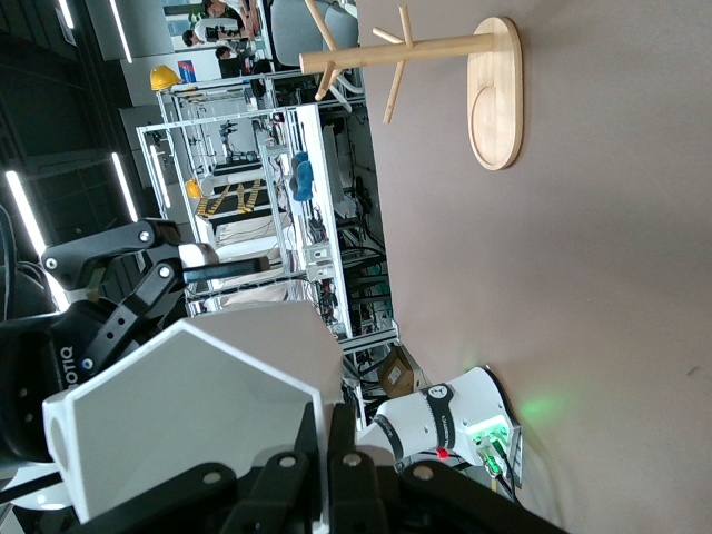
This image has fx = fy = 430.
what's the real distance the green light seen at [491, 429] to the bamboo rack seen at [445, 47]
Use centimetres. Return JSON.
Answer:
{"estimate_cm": 70.3}
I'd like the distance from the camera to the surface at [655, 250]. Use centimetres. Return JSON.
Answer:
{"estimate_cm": 45.9}
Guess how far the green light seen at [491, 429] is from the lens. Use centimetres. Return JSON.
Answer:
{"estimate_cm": 85.9}
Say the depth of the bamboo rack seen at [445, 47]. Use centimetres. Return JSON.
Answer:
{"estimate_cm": 63.1}
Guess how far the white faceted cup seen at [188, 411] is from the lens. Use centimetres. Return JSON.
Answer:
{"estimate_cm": 17.2}
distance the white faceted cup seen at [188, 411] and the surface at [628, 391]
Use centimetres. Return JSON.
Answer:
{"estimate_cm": 56.2}
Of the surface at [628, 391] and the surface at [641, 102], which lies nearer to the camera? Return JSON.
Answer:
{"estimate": "surface at [641, 102]"}
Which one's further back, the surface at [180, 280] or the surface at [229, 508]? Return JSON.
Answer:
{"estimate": "surface at [180, 280]"}
